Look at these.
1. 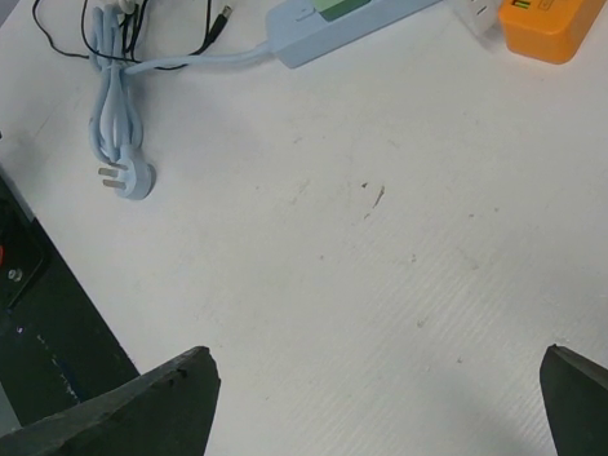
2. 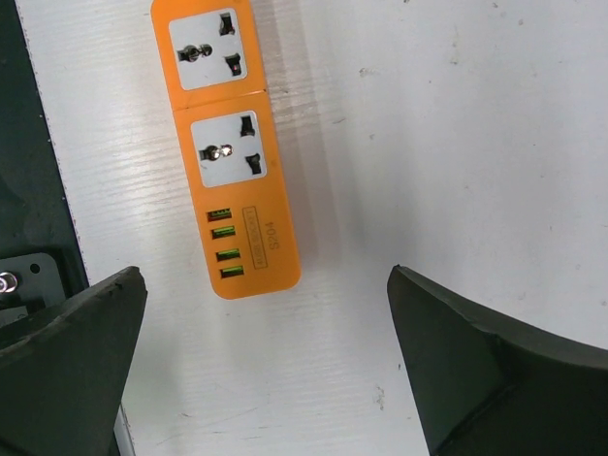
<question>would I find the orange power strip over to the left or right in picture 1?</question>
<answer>Right.</answer>
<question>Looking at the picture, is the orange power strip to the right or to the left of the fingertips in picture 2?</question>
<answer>Left.</answer>
